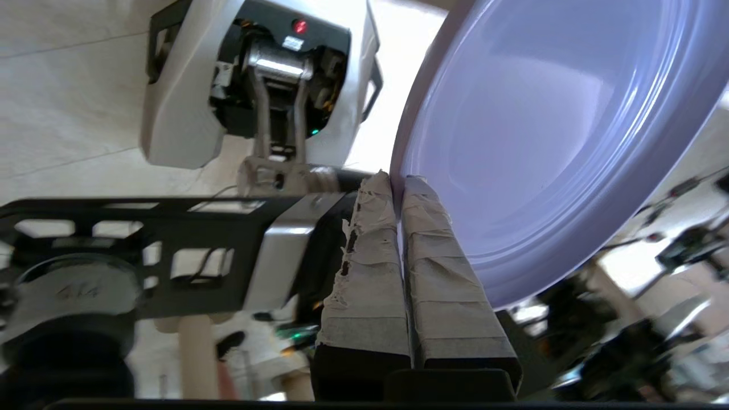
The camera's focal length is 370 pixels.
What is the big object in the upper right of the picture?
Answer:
A pale purple plate or shallow bowl.
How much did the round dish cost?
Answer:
The photo can't show its price.
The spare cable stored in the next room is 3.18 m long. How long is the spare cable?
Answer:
3.18 m
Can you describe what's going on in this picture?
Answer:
A gripper with two fingers wrapped in worn grey tape is closed at the rim of a shiny pale purple dish. Pale tiled flooring, a white and black mechanical device and a black frame are visible to the left. The lower right is a blurry jumble of dark and light items.
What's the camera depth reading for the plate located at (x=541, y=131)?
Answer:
18.4 cm.
